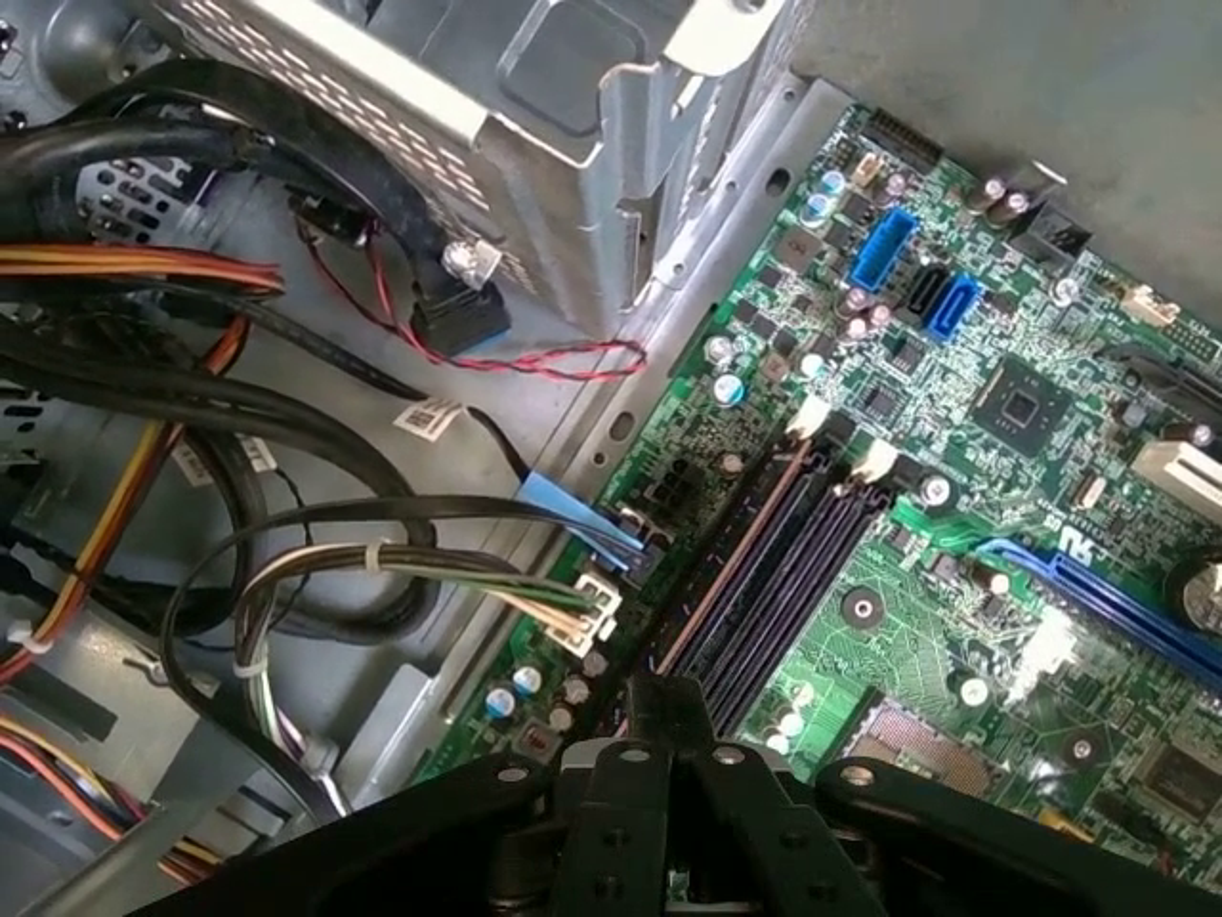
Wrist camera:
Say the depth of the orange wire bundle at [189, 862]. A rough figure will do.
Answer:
20 cm.
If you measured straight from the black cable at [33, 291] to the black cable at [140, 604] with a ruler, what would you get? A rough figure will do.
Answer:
7 cm.
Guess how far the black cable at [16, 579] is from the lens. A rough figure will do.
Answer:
17 cm.
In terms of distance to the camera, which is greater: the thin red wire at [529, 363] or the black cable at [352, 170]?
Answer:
The thin red wire.
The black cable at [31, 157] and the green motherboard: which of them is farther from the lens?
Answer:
The green motherboard.
